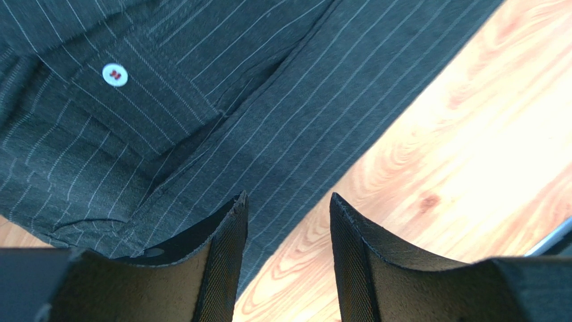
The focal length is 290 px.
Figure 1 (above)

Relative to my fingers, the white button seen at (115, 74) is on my left.
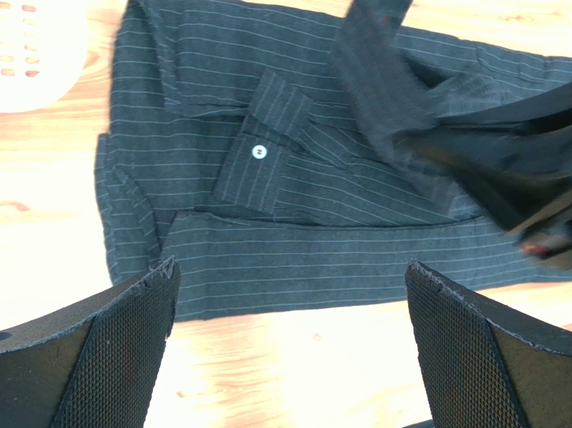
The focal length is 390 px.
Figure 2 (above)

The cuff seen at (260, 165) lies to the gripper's left.
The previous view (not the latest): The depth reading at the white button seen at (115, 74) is 15 cm.
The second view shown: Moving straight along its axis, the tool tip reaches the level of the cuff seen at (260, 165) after 17 cm.
